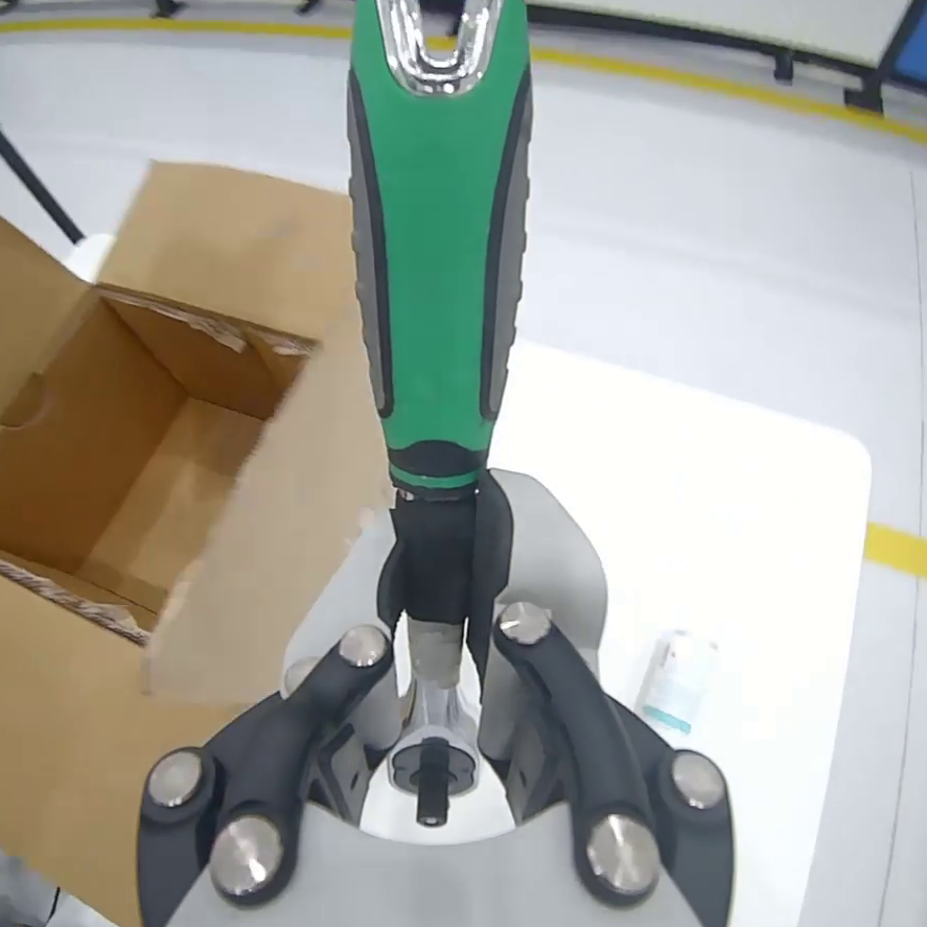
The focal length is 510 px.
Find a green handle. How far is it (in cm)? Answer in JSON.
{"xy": [439, 133], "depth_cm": 6.7}
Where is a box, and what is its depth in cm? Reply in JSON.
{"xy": [63, 436], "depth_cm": 41.5}
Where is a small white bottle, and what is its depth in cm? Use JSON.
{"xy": [686, 662], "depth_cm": 38.9}
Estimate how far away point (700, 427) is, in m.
0.507
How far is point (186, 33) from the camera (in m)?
2.039
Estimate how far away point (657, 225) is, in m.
1.527
